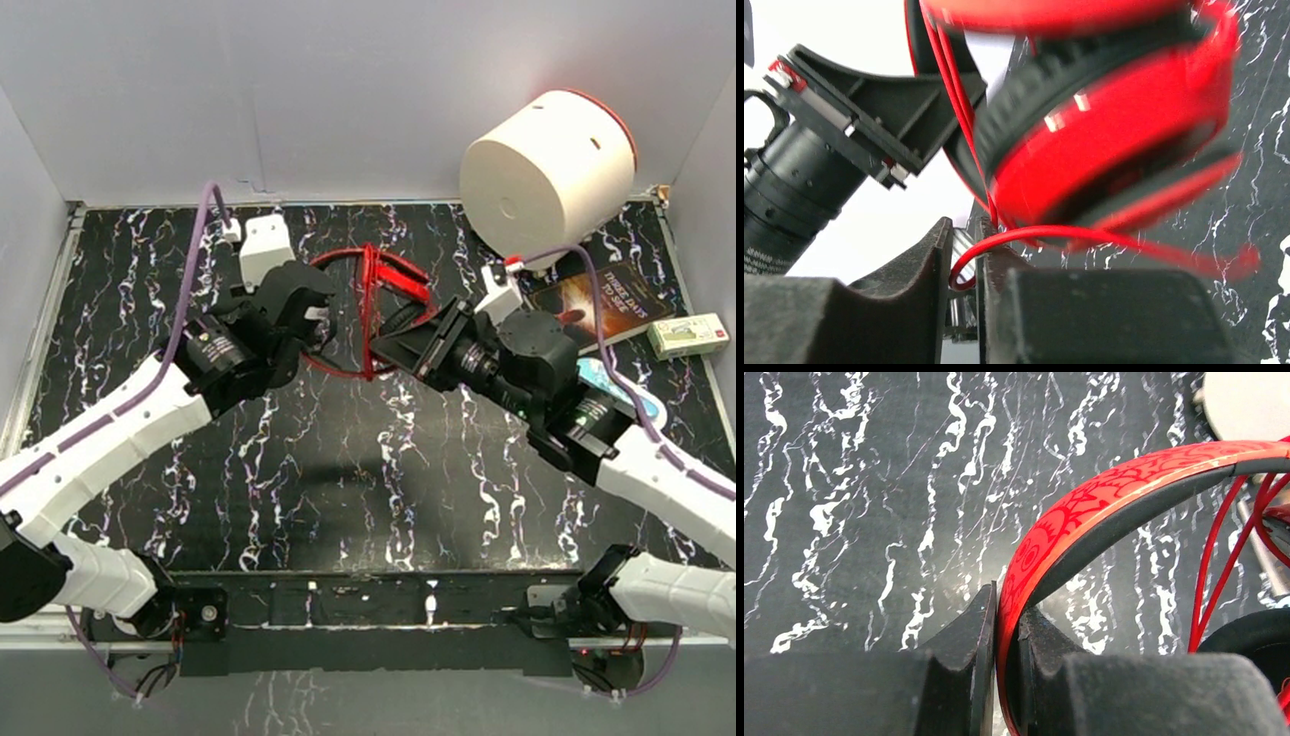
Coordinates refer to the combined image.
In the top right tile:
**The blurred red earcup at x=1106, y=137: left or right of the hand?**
right

